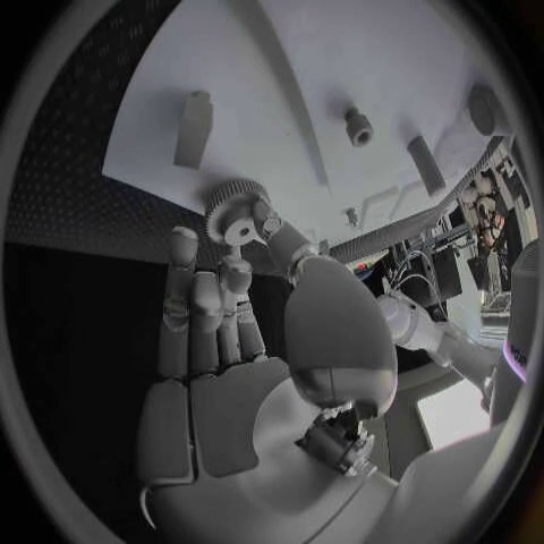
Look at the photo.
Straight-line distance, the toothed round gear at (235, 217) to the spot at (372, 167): 125 mm.
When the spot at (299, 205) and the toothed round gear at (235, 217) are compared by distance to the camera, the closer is the toothed round gear at (235, 217).
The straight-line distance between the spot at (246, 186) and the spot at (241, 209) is 16 mm.
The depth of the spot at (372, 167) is 103 mm.
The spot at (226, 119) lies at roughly 66 mm from the camera.
